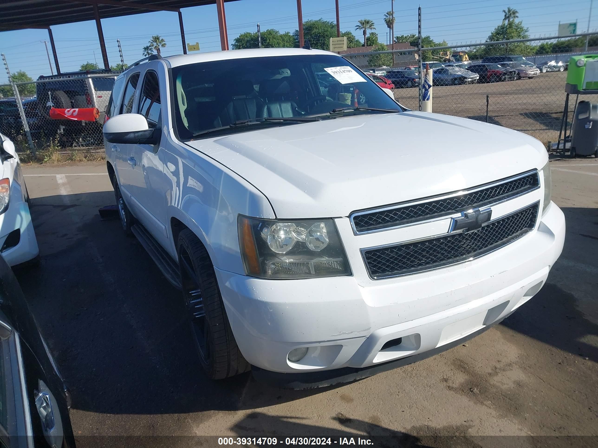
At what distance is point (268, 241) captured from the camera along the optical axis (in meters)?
1.97

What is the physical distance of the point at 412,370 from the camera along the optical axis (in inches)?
110

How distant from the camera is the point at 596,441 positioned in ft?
7.07

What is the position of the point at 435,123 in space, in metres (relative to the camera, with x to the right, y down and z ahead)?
(0.88, -0.65, 2.93)

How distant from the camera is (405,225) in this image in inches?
79.0

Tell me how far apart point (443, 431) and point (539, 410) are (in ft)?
1.78

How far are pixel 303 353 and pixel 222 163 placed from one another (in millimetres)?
1027

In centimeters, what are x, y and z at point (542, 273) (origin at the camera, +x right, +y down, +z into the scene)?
(129, 27, 240)

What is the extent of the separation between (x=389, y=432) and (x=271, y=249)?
3.81 ft

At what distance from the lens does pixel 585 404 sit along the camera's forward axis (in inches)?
94.2

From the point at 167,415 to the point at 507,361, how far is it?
2.05m

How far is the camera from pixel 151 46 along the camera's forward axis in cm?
7431

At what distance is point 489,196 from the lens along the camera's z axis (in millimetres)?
2229

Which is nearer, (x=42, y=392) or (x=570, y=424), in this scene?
(x=42, y=392)

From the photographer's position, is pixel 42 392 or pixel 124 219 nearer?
pixel 42 392

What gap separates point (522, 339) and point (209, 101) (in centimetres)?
268

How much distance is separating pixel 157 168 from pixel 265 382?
1.73 m

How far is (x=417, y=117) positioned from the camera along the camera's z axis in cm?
322

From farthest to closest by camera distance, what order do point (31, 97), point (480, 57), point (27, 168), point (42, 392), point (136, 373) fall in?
1. point (480, 57)
2. point (31, 97)
3. point (27, 168)
4. point (136, 373)
5. point (42, 392)

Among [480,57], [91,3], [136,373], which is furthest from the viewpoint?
[480,57]

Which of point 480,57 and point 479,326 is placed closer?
point 479,326

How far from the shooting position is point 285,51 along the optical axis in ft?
12.8

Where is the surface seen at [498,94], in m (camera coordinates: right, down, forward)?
(10.00, -6.52, 22.67)
